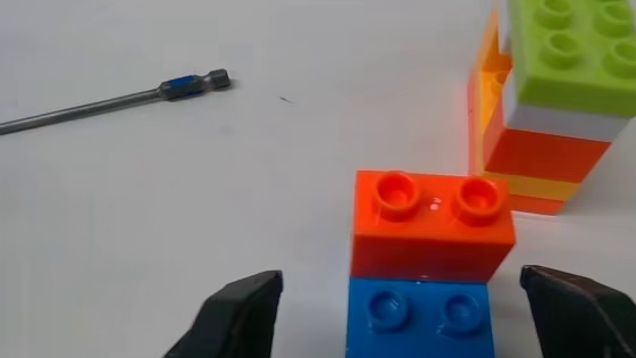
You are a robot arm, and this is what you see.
Would a 1.7 centimeters slot accommodate the orange brick seen at 423,226 widthwise? (Y/N) N.
